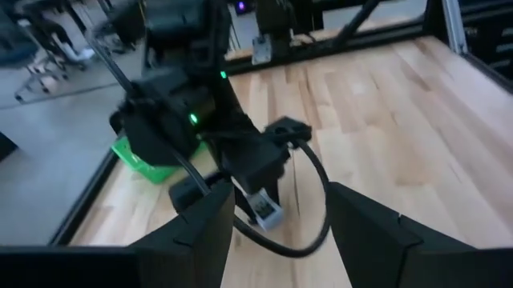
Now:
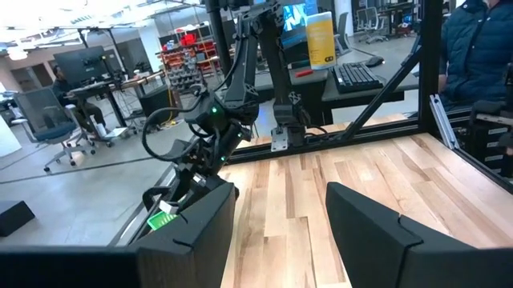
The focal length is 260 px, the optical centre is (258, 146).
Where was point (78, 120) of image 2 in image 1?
[39, 40]
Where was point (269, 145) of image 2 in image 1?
[250, 57]
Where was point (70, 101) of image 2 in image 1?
[23, 16]
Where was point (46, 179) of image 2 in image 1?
[21, 109]
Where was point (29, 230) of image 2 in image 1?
[16, 160]
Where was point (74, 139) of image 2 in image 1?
[41, 63]
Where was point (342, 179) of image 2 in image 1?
[332, 92]
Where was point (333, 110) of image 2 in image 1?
[324, 13]
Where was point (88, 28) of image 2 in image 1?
out of view
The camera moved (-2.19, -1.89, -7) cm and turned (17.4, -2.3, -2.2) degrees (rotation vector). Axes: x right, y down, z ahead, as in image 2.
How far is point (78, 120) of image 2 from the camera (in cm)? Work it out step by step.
Match in image 1: (39, 40)
Lens distortion: small
With the camera's turn undone = (39, 40) rotated by (-17.4, 2.3, 2.2) degrees = (74, 119)
Parallax in x = 74 - 78 = -4 px, too small to triangulate
Depth ≈ 395.6 cm
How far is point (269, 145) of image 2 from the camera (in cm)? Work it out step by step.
Match in image 1: (250, 57)
Lens distortion: small
With the camera's turn undone = (250, 57) rotated by (-17.4, 2.3, 2.2) degrees = (262, 139)
Parallax in x = 262 - 269 = -7 px, too small to triangulate
Depth ≈ 83.5 cm
